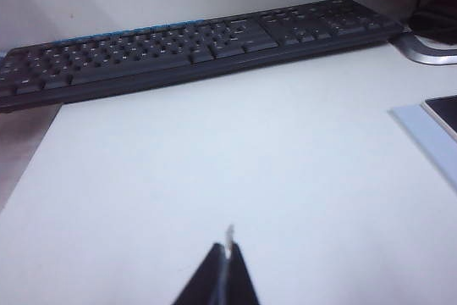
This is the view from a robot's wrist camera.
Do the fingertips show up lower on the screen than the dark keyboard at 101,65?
Yes.
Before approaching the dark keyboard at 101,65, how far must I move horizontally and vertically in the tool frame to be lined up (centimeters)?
You'd move 14.8 cm to the left and 6.6 cm down.
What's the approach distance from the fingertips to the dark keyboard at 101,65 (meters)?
Roughly 0.268 m.
